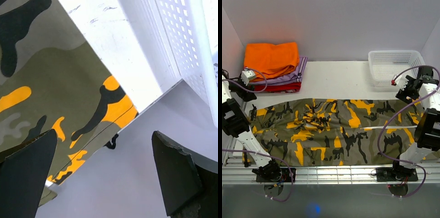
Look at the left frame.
The trousers at (33,68) sits 12.1cm from the gripper's fingertips.
